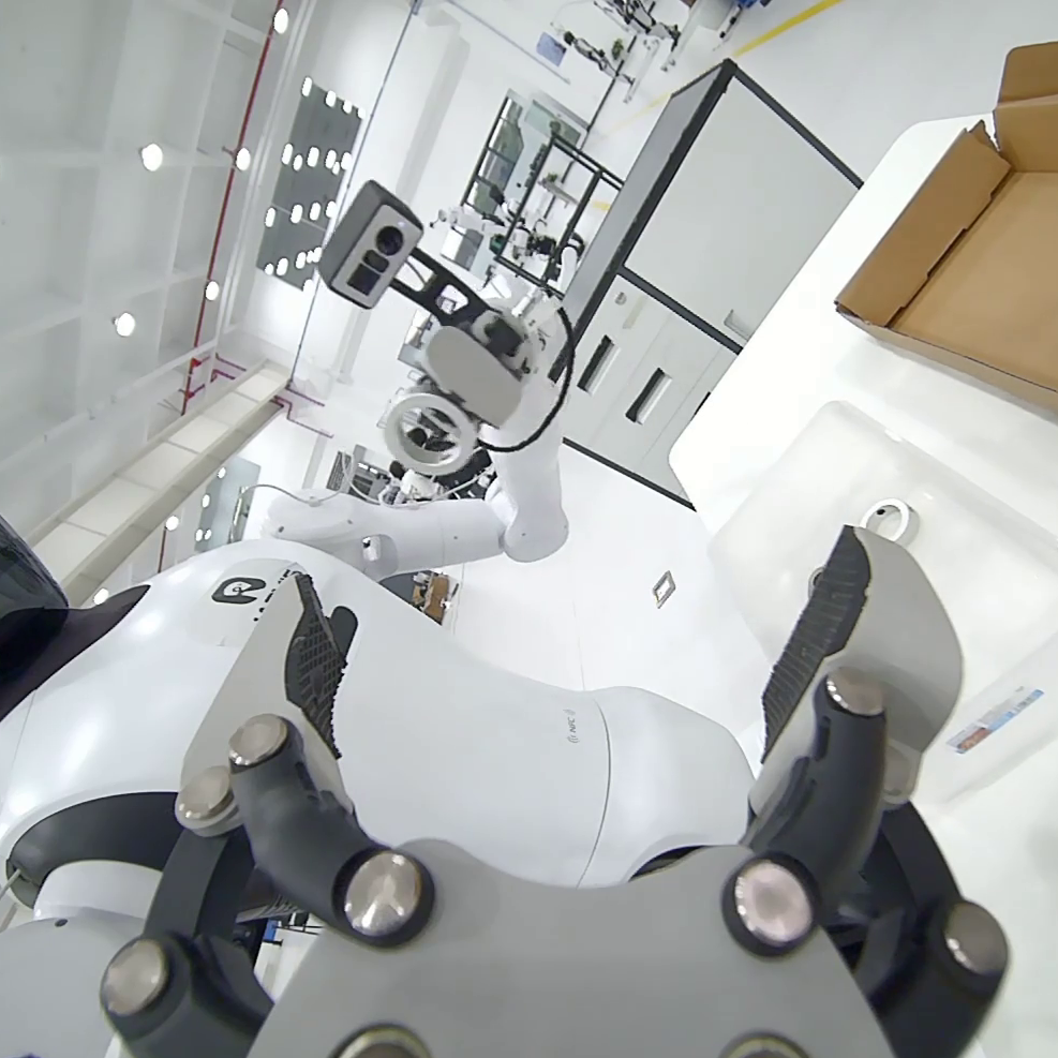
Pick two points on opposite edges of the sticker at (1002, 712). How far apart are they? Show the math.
Physical size: about 6.9 cm
Endpoints: (954, 748), (1036, 688)
Size in pixels = sqrt((1036 - 954)^2 + (748 - 688)^2) = 102 px
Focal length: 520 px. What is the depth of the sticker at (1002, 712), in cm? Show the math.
Depth = focal length * physical size / size in pixels = 520 * 6.9 / 102 = 35.2 cm
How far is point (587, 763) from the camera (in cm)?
46.2
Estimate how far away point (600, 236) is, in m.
1.05
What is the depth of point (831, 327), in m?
0.67
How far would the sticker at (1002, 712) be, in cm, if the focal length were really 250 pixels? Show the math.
Depth = focal length * physical size / size in pixels = 250 * 6.9 / 102 = 16.9 cm
